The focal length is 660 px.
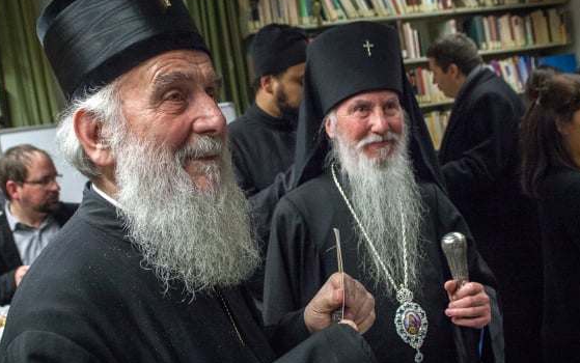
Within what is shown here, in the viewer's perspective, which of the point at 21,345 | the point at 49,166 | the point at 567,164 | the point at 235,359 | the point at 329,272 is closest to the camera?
the point at 21,345

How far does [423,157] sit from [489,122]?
136 cm

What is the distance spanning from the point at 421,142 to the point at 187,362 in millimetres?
1405

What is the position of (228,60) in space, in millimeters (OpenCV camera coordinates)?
(-571, -1127, 6128)

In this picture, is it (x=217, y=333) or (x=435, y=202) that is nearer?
(x=217, y=333)

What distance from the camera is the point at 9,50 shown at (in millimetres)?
5758

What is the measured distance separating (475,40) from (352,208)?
16.7 feet

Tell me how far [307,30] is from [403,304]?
15.6 feet

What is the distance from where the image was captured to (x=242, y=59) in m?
6.19

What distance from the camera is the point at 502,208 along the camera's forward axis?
3.60 m

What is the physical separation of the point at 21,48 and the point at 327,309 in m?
5.24

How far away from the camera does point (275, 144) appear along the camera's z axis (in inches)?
124

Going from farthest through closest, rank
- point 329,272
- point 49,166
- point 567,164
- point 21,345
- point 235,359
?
1. point 49,166
2. point 567,164
3. point 329,272
4. point 235,359
5. point 21,345

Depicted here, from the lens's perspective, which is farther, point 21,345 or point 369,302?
point 369,302

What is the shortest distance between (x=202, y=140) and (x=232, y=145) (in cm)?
186

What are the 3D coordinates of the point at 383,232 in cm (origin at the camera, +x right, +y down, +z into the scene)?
(30, 17, 214)

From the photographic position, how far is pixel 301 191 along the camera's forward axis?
2.18 m

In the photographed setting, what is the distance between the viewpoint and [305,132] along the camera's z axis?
2299 mm

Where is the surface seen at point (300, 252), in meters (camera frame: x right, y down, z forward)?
(0.03, 0.22, 2.04)

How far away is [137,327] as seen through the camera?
1.08 meters

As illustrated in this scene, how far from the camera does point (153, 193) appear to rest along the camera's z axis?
1.22 m

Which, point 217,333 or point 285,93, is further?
point 285,93

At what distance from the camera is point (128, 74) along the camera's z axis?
1.22m
